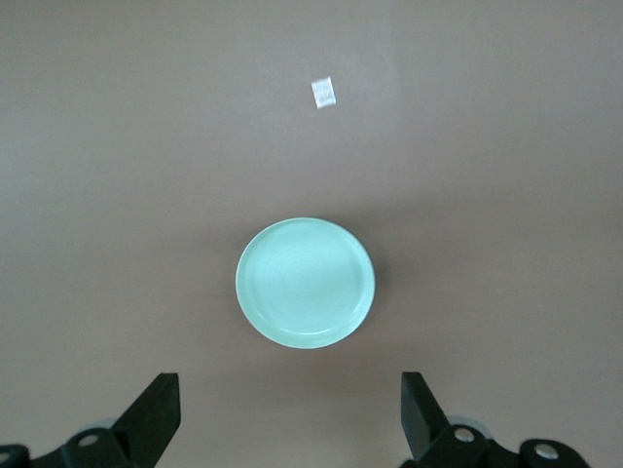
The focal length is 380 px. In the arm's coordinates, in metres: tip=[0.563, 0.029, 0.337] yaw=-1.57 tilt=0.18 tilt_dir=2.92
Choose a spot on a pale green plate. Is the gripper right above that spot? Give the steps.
Pale green plate: pixel (306, 272)
Spot straight below the gripper: (316, 218)
Offset right in the picture ≈ -0.016 m
Offset up in the picture ≈ -0.076 m
Picture right, in the arm's axes = (cos(yaw), sin(yaw)) = (cos(-1.57), sin(-1.57)) = (0.001, -1.000)
Picture up, in the arm's axes = (-sin(yaw), cos(yaw)) = (1.000, 0.001)
Move = offset right × picture right + offset up × picture up = -0.016 × (0.001, -1.000) + (-0.076) × (1.000, 0.001) = (-0.076, 0.016) m
Goal = tip + move = (0.563, 0.029) + (-0.076, 0.016) = (0.487, 0.045) m
Length of the move = √((-0.076)² + 0.016²) = 0.078 m
Lined up (within 0.02 m)? 0.078 ≥ 0.02, so no
